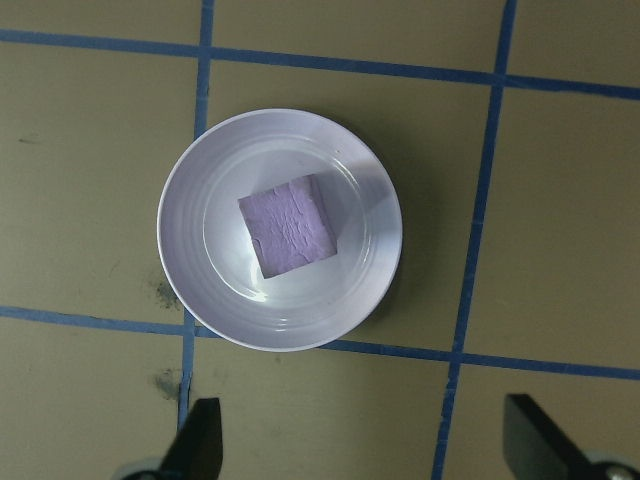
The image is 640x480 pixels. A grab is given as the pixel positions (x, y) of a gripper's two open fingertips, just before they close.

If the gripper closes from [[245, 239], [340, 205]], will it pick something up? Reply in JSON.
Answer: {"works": true}

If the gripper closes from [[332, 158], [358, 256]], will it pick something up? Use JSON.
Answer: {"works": false, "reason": "slips"}

